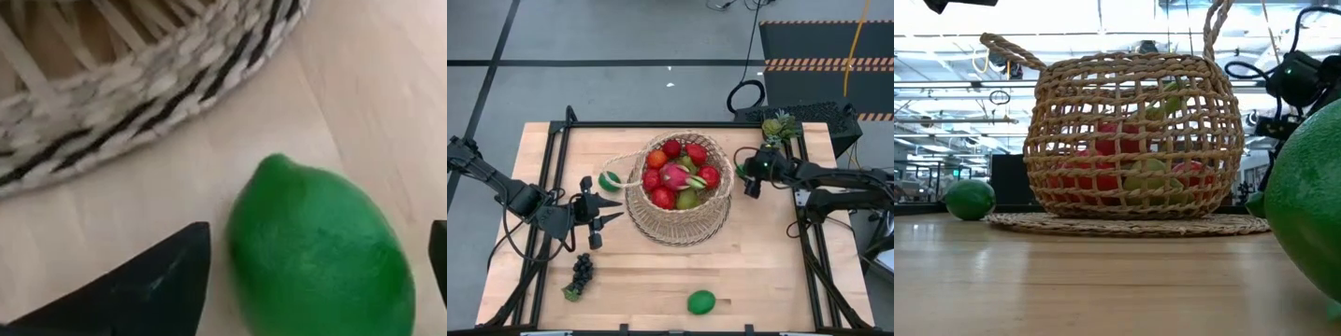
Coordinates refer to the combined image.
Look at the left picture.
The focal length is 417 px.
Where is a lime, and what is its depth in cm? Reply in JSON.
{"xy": [315, 269], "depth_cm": 10.2}
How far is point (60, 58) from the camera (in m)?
0.138
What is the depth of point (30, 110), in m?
0.123
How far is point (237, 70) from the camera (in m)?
0.155
